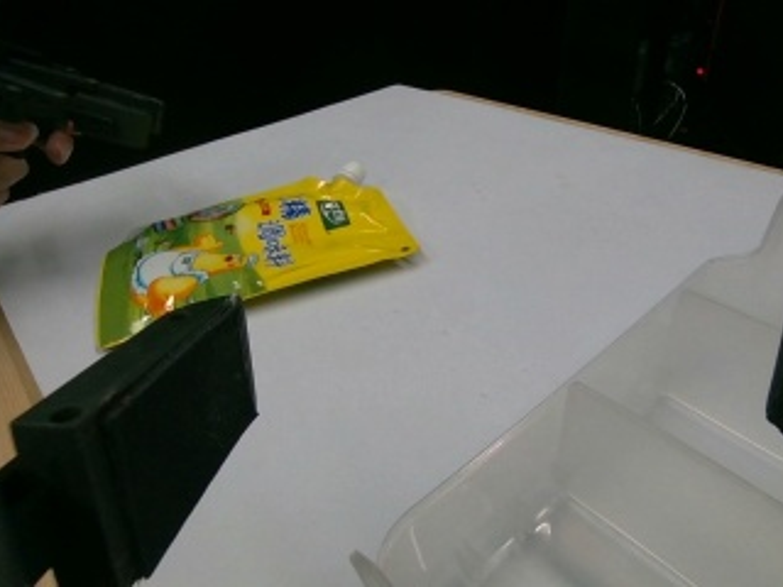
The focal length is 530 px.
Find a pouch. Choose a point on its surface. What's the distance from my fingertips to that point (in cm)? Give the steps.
Where the fingertips would meet: at (503, 324), depth ≈ 11.2 cm
Pouch: at (248, 250), depth ≈ 36.4 cm
Forward = object depth − fingertip depth = 36.4 − 11.2 = 25.2 cm
Right of the fingertips ≈ -15.5 cm
Down from the fingertips ≈ -3.6 cm
Straight-line distance = √(forward² + right² + down²) = √(25.2² + (-15.5)² + (-3.6)²) = 29.8 cm
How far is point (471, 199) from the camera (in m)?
0.438
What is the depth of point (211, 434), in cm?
7.7
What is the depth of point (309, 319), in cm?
32.2
